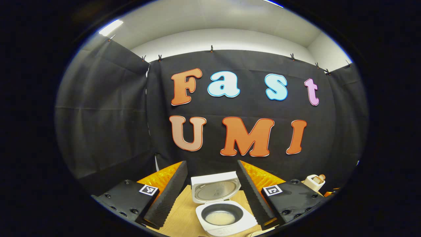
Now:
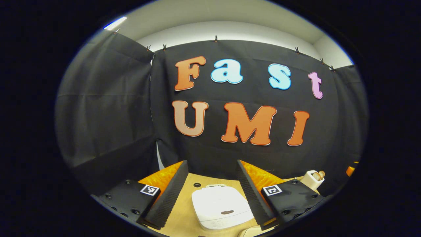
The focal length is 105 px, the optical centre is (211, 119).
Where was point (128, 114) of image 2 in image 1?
[125, 129]
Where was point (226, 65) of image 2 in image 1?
[222, 77]
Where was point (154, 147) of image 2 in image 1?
[153, 161]
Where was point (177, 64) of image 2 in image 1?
[173, 77]
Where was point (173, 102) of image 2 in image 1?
[171, 117]
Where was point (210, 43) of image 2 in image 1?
[206, 53]
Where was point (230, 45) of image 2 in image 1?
[226, 56]
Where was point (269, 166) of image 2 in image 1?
hidden
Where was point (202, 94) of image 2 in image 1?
[199, 109]
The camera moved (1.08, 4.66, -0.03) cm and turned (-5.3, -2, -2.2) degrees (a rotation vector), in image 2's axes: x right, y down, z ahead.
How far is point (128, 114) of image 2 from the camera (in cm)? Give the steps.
Same point in image 1: (125, 129)
Lens distortion: too large to triangulate
Estimated depth: about 58.1 cm
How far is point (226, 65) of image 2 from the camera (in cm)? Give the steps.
Same point in image 1: (222, 77)
Lens distortion: too large to triangulate
Estimated depth: about 64.2 cm
